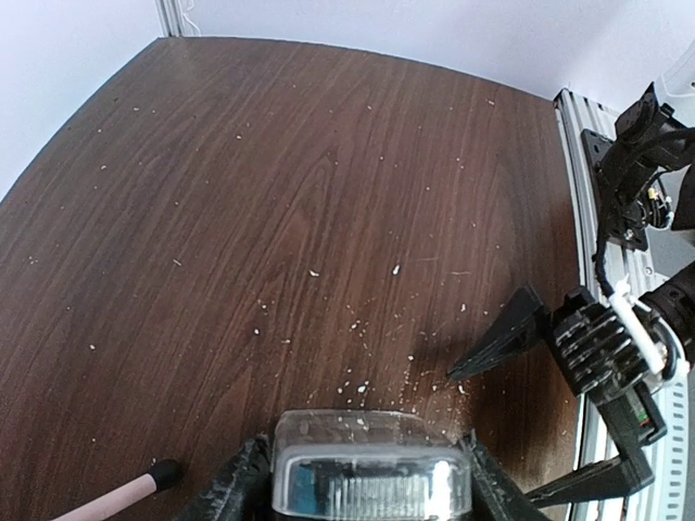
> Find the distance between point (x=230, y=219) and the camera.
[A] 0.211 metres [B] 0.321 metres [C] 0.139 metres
B
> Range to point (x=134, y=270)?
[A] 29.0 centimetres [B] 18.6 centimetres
A
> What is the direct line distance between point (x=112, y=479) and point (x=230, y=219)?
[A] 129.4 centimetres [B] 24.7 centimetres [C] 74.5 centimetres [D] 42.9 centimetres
B
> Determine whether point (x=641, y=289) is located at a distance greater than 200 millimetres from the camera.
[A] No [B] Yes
B
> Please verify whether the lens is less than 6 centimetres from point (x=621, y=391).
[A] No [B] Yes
A
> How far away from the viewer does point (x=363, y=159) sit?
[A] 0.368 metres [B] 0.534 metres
A
